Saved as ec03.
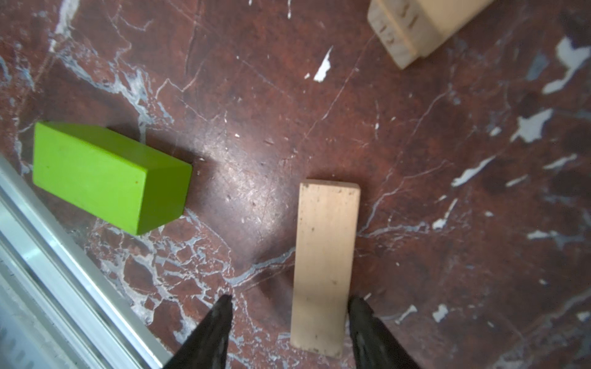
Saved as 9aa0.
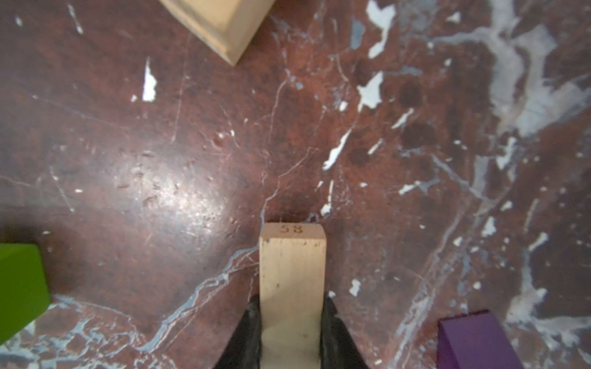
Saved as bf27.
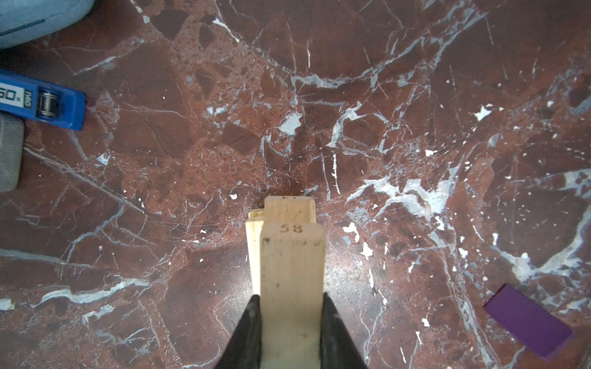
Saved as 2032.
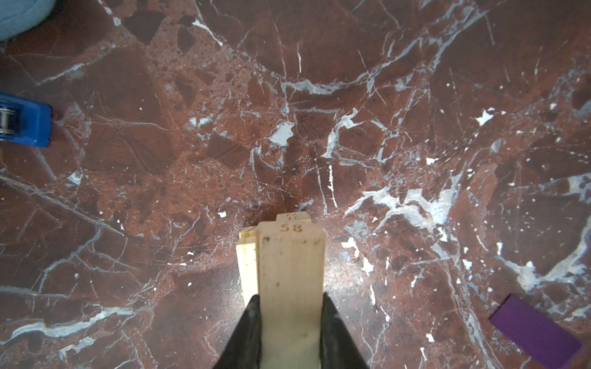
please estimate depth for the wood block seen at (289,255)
7.8 cm
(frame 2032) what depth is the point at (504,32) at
15.6 cm
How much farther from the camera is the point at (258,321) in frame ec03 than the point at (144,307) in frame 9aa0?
2.2 cm
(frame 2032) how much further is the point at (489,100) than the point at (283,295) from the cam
8.0 cm
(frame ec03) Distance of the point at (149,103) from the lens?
11.3 cm
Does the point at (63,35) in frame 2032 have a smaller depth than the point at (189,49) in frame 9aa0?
No
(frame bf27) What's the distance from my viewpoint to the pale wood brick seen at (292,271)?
7.8 cm
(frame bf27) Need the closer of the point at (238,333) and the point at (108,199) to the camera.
The point at (238,333)
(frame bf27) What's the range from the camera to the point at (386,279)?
18.7 cm
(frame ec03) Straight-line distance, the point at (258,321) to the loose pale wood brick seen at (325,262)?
6.1 cm
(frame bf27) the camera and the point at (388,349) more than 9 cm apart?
Yes
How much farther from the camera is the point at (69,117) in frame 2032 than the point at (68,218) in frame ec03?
2.8 cm
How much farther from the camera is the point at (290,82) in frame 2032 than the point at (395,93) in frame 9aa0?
8.0 cm
